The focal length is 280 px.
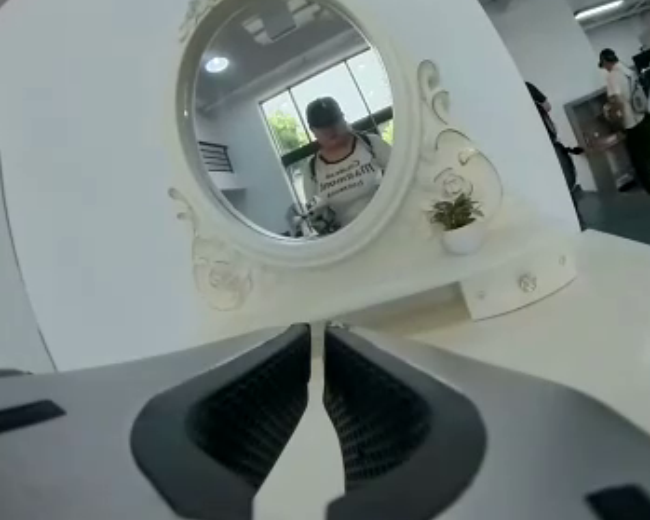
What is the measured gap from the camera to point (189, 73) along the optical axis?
1.635 ft

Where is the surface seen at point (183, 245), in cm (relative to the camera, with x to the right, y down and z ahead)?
(-32.1, -2.3, 60.4)

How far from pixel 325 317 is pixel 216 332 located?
1.033 feet

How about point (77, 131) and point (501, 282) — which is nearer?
point (501, 282)

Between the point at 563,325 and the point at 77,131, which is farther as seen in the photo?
the point at 77,131

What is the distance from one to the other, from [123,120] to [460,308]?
0.840m

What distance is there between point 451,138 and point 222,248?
1.611 ft

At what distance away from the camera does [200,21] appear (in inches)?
16.99

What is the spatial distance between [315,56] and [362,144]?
0.695 feet

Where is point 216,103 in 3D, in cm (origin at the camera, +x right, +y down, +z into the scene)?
(-24.7, -34.1, 53.5)

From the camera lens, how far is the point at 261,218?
567 mm

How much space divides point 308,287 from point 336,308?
123mm

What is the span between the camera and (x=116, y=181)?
60.3 centimetres

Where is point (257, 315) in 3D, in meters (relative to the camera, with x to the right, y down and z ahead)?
(-0.138, 0.119, 0.591)

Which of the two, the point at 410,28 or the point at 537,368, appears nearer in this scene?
the point at 537,368

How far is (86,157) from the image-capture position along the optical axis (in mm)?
606

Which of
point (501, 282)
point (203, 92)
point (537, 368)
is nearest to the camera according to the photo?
point (537, 368)

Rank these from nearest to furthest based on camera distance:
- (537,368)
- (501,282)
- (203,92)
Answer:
(537,368), (501,282), (203,92)

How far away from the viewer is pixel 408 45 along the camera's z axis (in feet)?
1.256

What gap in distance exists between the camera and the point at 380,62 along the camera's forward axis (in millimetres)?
403

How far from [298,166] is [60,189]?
0.748 meters

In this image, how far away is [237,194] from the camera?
0.569 m

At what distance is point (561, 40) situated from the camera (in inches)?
79.40
